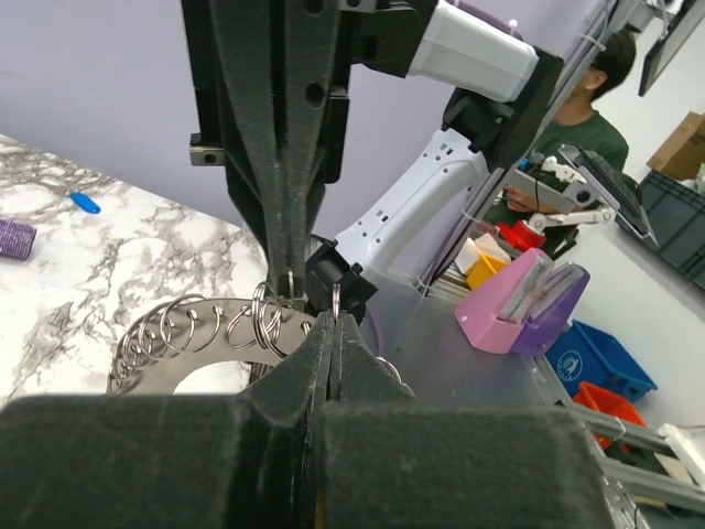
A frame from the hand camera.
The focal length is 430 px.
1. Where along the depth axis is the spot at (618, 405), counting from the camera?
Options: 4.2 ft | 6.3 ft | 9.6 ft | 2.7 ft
6.3 ft
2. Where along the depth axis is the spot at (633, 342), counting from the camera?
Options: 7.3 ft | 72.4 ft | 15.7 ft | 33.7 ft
7.3 ft
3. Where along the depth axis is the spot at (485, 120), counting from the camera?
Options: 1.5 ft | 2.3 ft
1.5 ft
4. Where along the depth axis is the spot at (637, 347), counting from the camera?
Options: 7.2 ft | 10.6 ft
7.2 ft
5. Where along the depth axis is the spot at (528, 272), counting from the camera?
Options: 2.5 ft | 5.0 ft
2.5 ft
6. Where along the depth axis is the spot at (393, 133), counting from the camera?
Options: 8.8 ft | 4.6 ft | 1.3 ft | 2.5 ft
2.5 ft
